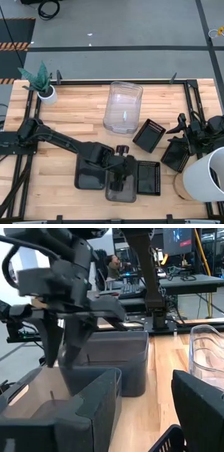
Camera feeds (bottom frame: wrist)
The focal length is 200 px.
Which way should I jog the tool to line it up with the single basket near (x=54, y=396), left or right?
From what I can see, left.
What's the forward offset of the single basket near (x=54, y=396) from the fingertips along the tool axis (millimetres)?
Roughly 286 millimetres.
